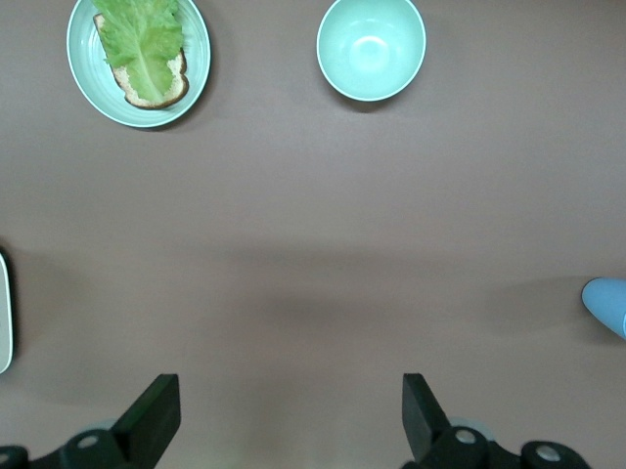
1. How far is the point at (32,318) located from the point at (70,178) in inches? Answer in a sentence.
In the real scene, the point at (32,318) and the point at (70,178) are separated by 9.8 in, point to point.
2. Which is farther out, the point at (32,318) or the point at (166,35)? Answer in a sentence.
Looking at the point at (32,318) and the point at (166,35), the one further back is the point at (32,318).
3. How far does the point at (139,95) lie from the point of view of this shot in inches? Answer in a sentence.
The point at (139,95) sits 20.2 in from the camera.
4. What's the range from the camera to the point at (438,140) in inches? Answer in a sentence.
The point at (438,140) appears at a camera distance of 21.1 in.
5. How far from the camera would you say the point at (277,436) is in inches? Answer in a sentence.
Looking through the camera, the point at (277,436) is about 25.1 in away.
6. How far does the point at (70,178) lie from the point of view of this shot in inches? Answer in a sentence.
The estimated depth of the point at (70,178) from the camera is 22.8 in.
7. depth from camera for the point at (463,414)
Measure in inches. Answer in a sentence.
The distance between the lens and the point at (463,414) is 24.0 in.
8. need distance the point at (166,35) to the point at (463,414)
Measure in inches. Answer in a sentence.
The distance from the point at (166,35) to the point at (463,414) is 28.4 in.
